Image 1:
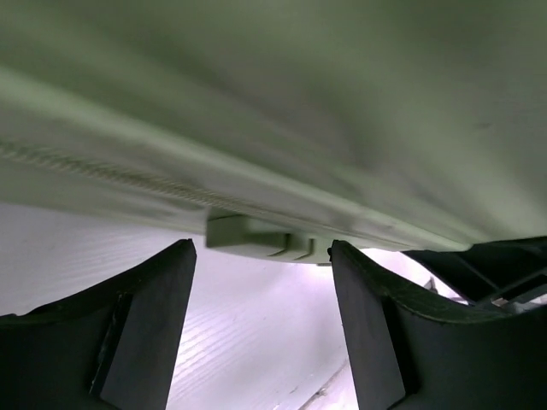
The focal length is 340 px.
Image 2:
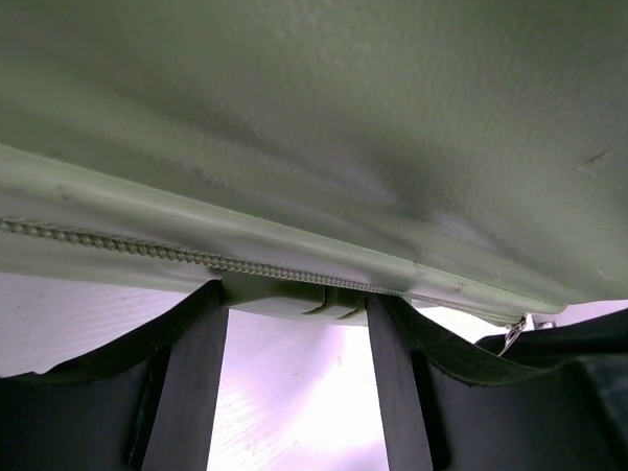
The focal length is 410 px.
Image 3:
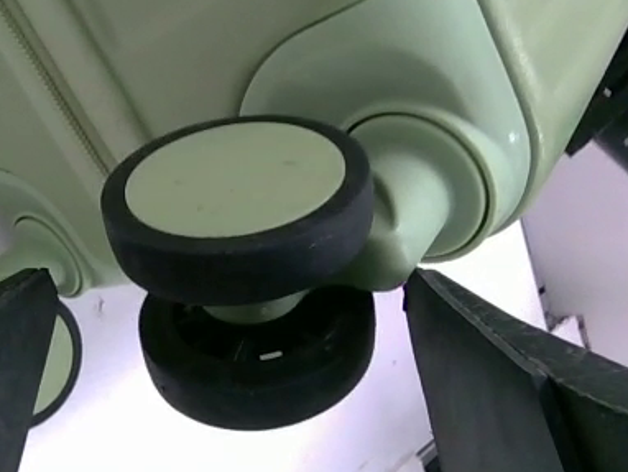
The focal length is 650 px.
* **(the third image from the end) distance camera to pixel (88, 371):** 6.7 centimeters
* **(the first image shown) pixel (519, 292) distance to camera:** 22.9 centimeters
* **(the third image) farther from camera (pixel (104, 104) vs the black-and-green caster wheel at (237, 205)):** Pixel (104, 104)
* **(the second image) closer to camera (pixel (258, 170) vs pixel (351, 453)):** Pixel (258, 170)
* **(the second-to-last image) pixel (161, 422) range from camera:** 8.3 centimeters
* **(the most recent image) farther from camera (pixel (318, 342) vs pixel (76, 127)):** Pixel (76, 127)
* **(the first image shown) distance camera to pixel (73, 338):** 6.2 centimeters
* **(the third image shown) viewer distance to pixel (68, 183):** 24.0 centimeters
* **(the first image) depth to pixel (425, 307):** 7.4 centimeters
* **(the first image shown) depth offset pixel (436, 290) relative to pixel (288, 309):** 24.8 centimeters
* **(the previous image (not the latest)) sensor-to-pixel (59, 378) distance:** 6.1 centimeters
